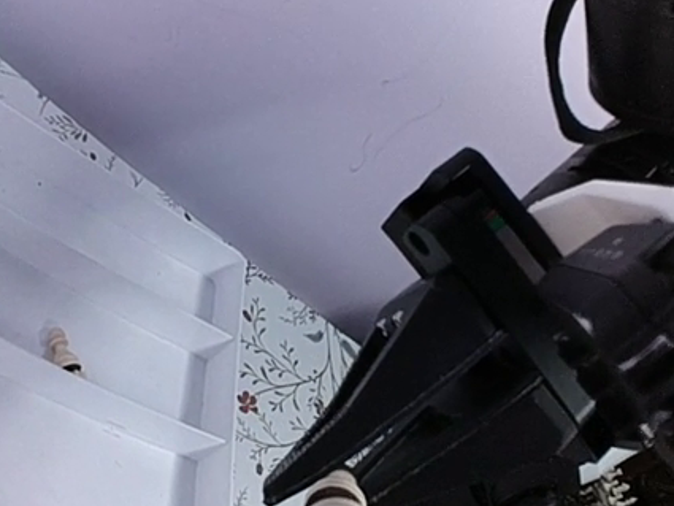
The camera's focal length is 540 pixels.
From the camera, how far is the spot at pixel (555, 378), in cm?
13 cm
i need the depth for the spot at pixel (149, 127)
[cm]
47 cm
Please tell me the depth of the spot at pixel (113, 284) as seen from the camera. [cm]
31 cm
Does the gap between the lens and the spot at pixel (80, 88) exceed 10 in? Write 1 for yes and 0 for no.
1
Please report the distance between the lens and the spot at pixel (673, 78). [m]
0.13 m
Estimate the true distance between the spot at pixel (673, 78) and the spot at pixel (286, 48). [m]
0.36 m
